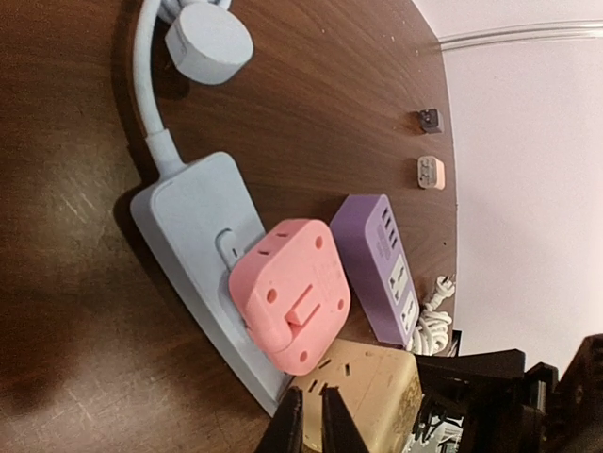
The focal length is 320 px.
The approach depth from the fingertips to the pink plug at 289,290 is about 2in.
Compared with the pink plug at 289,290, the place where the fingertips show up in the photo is lower.
